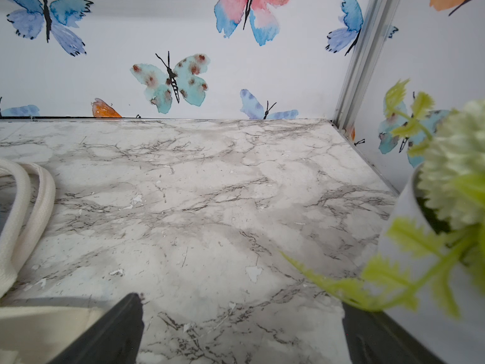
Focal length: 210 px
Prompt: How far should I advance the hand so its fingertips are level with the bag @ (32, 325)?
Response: Approximately 0.028 m.

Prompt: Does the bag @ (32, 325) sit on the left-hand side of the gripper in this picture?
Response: Yes.

